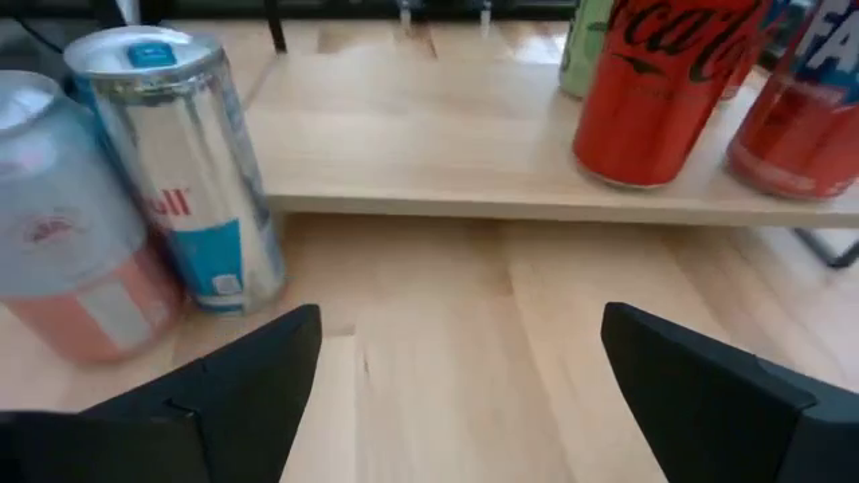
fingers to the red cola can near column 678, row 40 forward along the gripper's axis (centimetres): 11.7
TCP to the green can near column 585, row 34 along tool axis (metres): 0.240
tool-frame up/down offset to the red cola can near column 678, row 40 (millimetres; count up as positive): 73
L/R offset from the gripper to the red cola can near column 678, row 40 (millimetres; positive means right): 102
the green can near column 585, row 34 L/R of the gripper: right
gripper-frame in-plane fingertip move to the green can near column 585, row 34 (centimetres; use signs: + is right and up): (10.1, 8.7)
